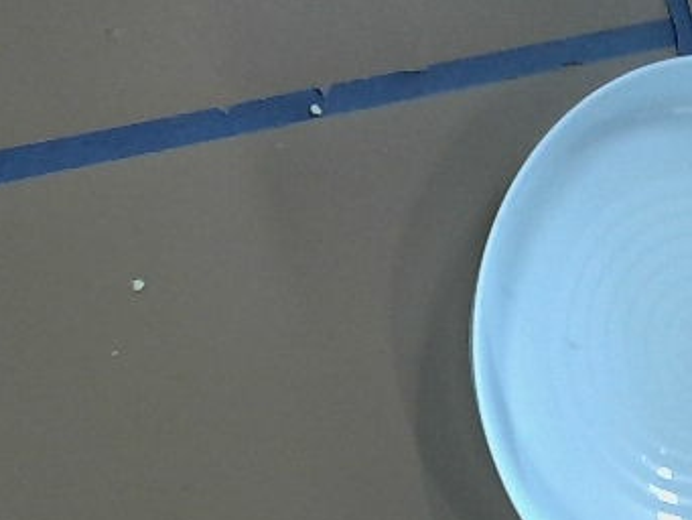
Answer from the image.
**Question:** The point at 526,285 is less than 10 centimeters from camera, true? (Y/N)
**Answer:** N.

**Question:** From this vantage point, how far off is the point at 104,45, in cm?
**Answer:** Around 28.3 centimeters.

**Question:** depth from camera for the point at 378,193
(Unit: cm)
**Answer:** Around 30.7 centimeters.

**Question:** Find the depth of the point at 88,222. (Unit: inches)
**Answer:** Around 10.9 inches.

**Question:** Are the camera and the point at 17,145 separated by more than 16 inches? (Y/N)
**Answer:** N.

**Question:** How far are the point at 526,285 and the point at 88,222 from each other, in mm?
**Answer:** Around 143 millimeters.

